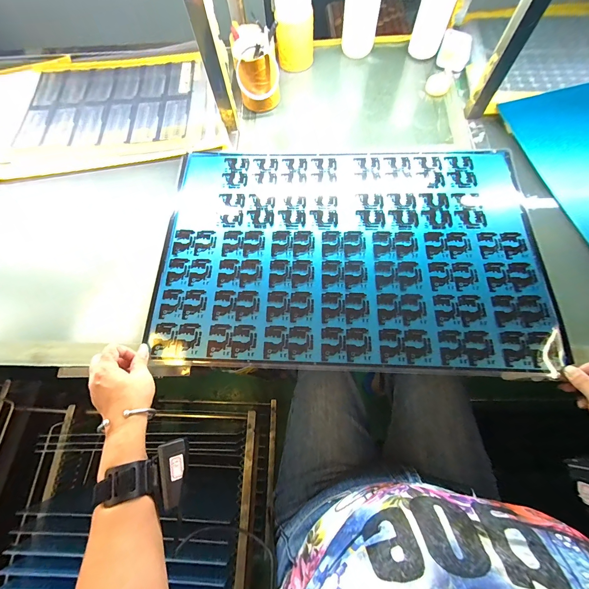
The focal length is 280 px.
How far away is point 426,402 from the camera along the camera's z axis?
0.50 m

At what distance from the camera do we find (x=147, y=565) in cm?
27.0

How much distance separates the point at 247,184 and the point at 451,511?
536 mm

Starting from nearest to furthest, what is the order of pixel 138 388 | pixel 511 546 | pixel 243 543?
pixel 511 546 → pixel 138 388 → pixel 243 543

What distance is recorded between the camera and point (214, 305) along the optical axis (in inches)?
17.68

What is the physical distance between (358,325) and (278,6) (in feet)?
2.08

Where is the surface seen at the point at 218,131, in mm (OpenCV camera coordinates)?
(-157, -338, 571)

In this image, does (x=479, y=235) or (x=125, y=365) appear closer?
(x=125, y=365)

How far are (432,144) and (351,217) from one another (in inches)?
10.02

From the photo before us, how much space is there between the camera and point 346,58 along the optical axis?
2.059ft

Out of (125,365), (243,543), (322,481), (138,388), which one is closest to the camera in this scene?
(138,388)

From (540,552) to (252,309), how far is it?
38.2 centimetres

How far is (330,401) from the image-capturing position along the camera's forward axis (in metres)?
0.53

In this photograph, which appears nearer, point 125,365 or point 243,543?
point 125,365

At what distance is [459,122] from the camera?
541 millimetres

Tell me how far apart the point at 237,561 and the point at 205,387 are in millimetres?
673

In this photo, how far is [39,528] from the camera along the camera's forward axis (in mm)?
518

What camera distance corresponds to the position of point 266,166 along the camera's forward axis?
54.0 cm

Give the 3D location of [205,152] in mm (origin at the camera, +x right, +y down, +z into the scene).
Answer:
(-178, -284, 553)

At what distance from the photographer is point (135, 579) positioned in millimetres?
257

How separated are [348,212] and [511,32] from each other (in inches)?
13.39

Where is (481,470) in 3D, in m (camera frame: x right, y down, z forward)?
(0.315, 0.298, 0.466)

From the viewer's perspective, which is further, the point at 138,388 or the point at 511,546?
the point at 138,388
